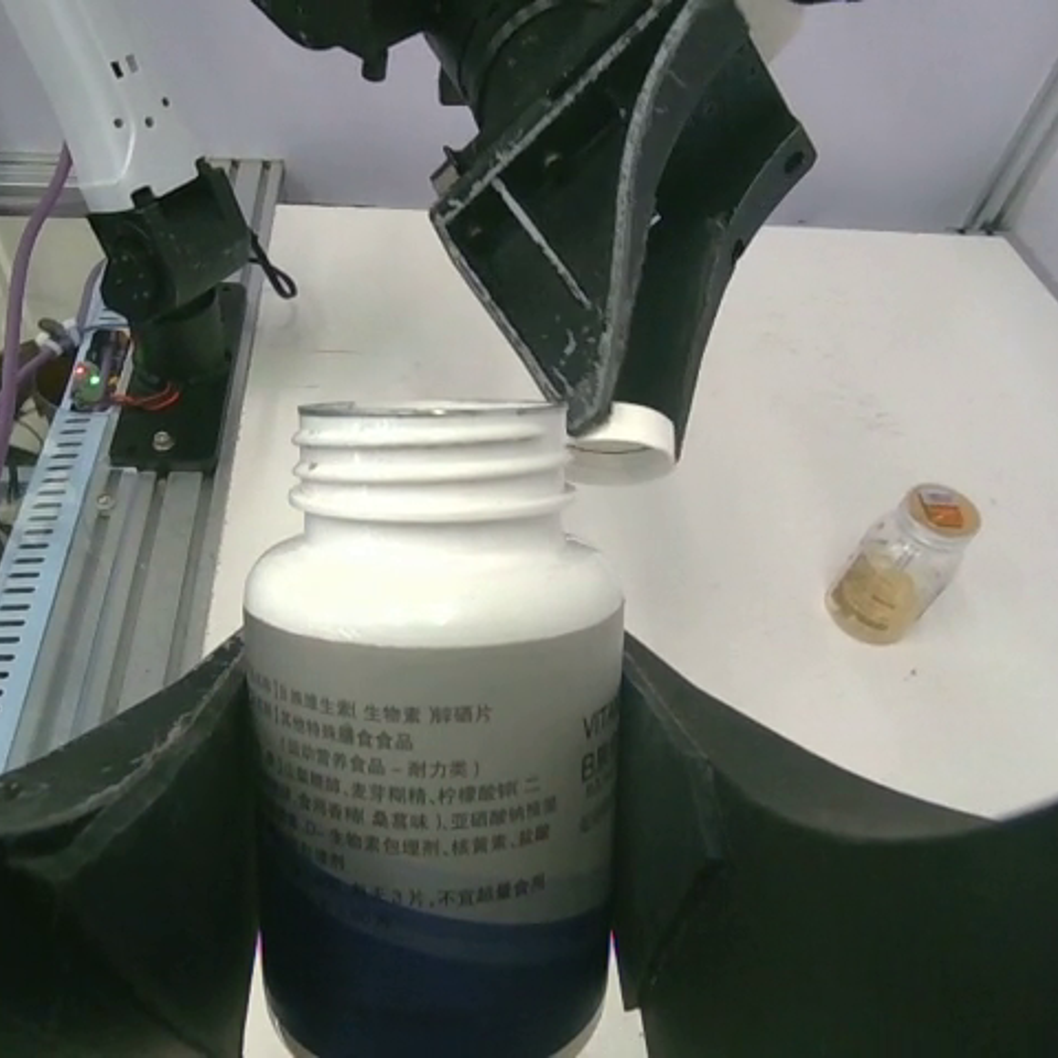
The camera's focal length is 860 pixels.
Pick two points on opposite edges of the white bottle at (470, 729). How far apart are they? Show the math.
Actual size: about 4.7 cm
Edges: (254, 729), (618, 729)
Size in the image = 618 - 254 = 364 px
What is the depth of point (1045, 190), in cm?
82.9
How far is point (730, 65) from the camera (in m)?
0.260
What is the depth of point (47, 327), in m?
0.631
